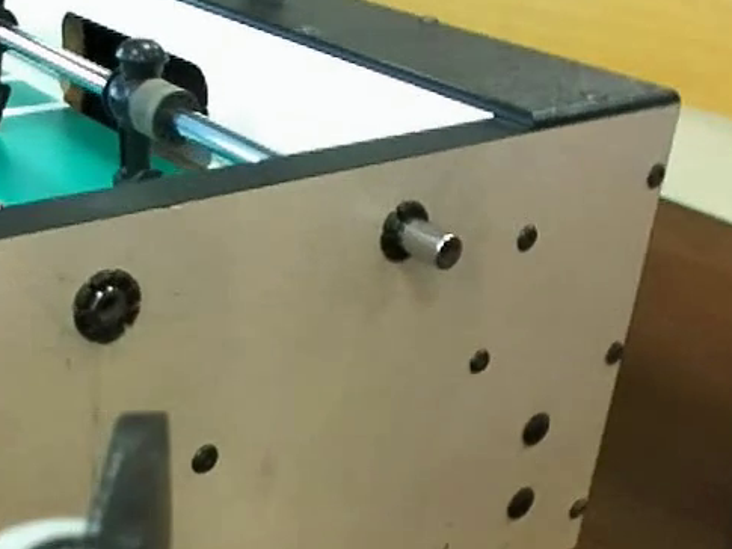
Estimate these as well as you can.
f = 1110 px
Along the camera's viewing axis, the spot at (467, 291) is 0.525 m out.
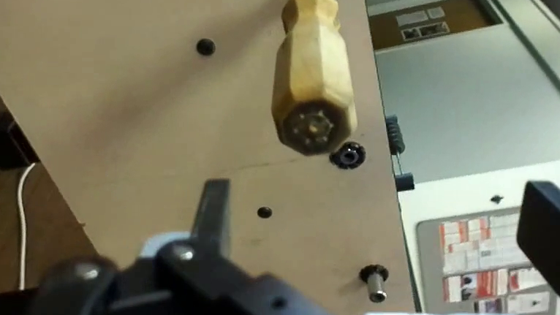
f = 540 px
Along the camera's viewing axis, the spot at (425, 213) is 2.810 m out.
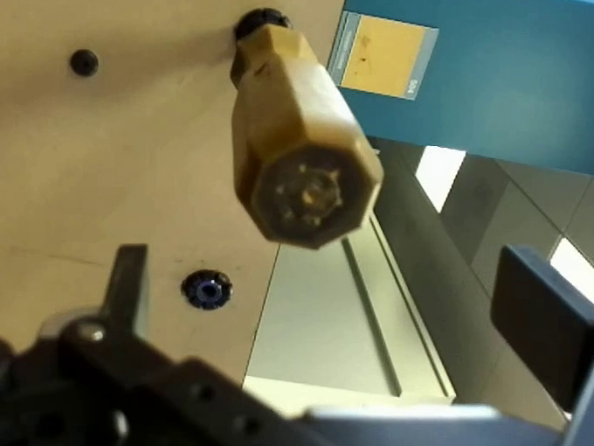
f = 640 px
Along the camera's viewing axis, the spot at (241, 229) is 0.350 m out.
